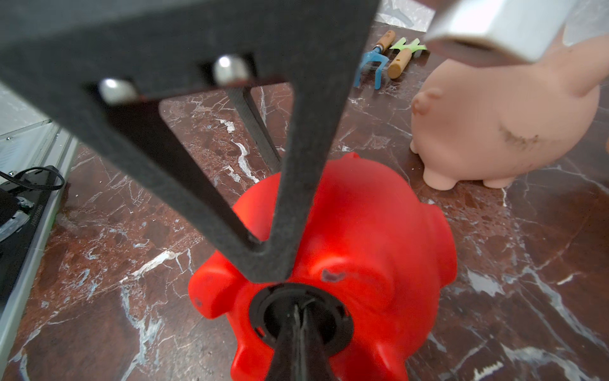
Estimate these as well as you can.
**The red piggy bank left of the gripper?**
no

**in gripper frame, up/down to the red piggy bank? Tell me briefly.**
You need 0.037 metres up.

